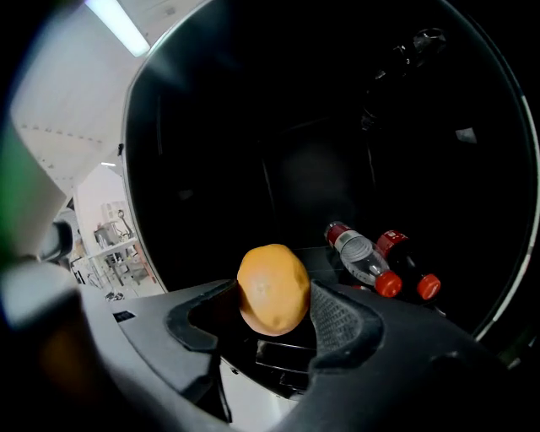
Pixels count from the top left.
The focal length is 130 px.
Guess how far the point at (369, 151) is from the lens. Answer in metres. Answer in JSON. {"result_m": 0.24}
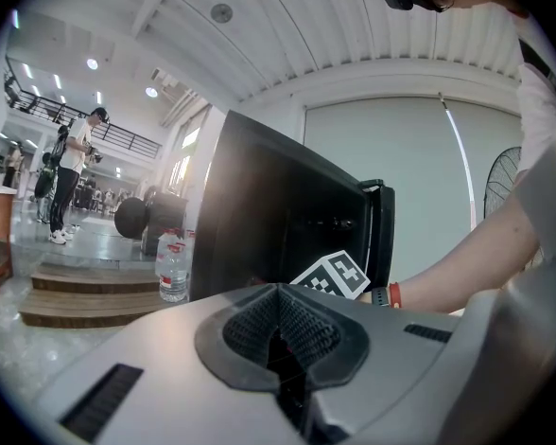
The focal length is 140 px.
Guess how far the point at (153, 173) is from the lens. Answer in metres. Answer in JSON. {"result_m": 4.60}
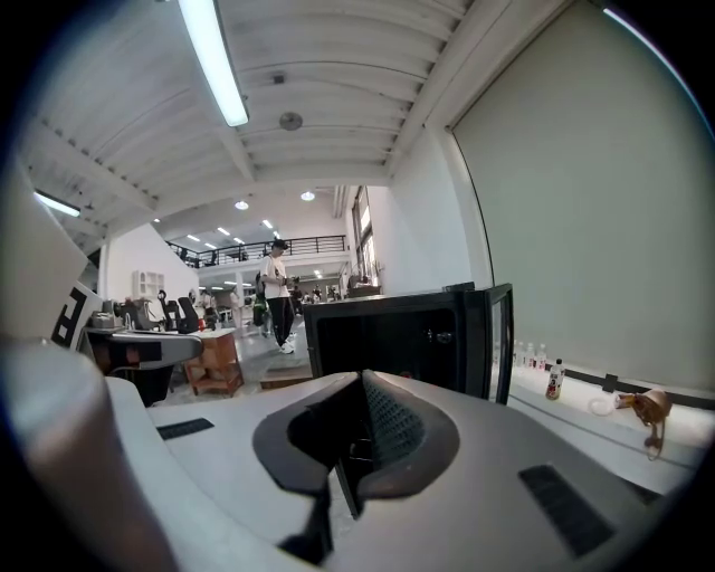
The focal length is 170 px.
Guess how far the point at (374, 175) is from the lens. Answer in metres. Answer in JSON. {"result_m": 2.29}
